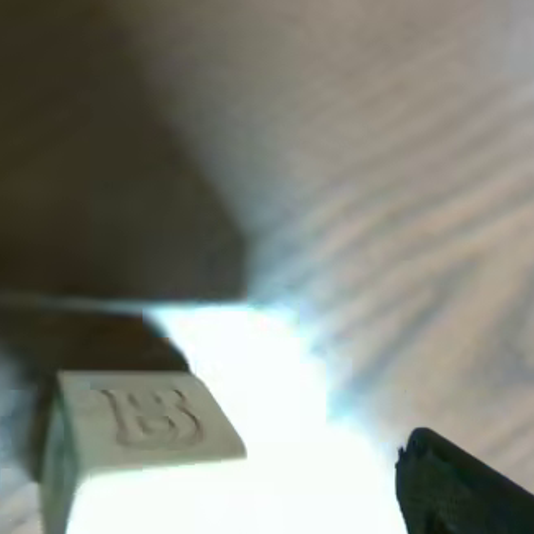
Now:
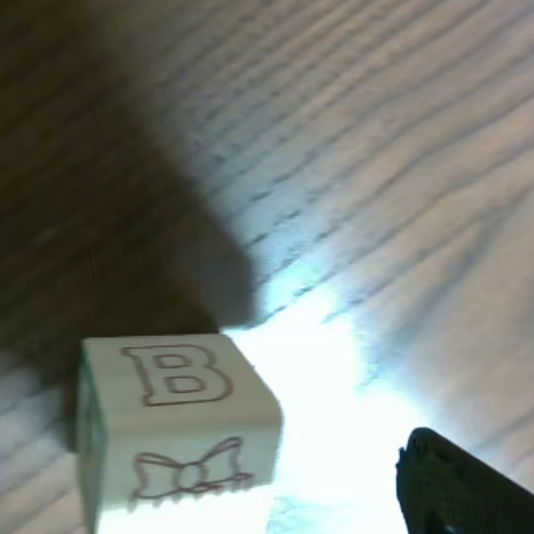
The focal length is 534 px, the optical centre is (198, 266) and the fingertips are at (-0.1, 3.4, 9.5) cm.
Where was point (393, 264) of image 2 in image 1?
[356, 317]
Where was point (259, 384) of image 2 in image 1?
[227, 426]
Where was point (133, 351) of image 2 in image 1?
[108, 389]
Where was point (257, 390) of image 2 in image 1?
[225, 433]
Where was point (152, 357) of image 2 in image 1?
[126, 396]
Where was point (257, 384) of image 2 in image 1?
[225, 426]
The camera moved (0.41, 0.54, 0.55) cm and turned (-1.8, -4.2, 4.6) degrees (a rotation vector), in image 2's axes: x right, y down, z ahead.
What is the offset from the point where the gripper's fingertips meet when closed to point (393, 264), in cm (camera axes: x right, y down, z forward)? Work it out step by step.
Match in image 1: (356, 317)
Lens distortion: small
Corrected for the turn = (356, 317) rotated by (1.8, 4.2, -4.6) degrees = (402, 286)
Disparity in y = 286 - 264 = 22 px
Pixels from centre = 286 - 266 = 20 px
Depth = (focal length · move down - pixels from centre · move ahead) / disparity = (534 · 0.54 - 20 · 0.55) / 22 = (288.36 - 11) / 22 = 277.36 / 22 = 12.6 cm
Right of the camera = (x - centre x) · depth / focal length = (393 - 198) · 12.6 / 534 = 4.6 cm
Down from the camera = (y - centre y) · depth / focal length = (264 - 266) · 12.6 / 534 = 0.0 cm
Offset = (right, down, depth) - fingertips = (4.6, 0.0, 12.6) - (-0.1, 3.4, 9.5) = (4.7, -3.4, 3.1) cm
Would closing now pinch that exact spot? no
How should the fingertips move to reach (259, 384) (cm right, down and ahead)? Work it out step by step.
Match in image 1: (227, 426)
Lens distortion: small
Corrected for the turn = (227, 426) rotated by (1.8, 4.2, -4.6) degrees = (278, 405)
Disparity in y = 405 - 384 = 21 px
Pixels from centre = 405 - 266 = 139 px
Depth = (focal length · move down - pixels from centre · move ahead) / disparity = (534 · 0.54 - 139 · 0.55) / 21 = (288.36 - 76.45) / 21 = 211.91 / 21 = 10.1 cm
Right of the camera = (x - centre x) · depth / focal length = (259 - 198) · 10.1 / 534 = 1.2 cm
Down from the camera = (y - centre y) · depth / focal length = (384 - 266) · 10.1 / 534 = 2.2 cm
Offset = (right, down, depth) - fingertips = (1.2, 2.2, 10.1) - (-0.1, 3.4, 9.5) = (1.3, -1.2, 0.6) cm
Would closing now pinch that exact spot? maybe
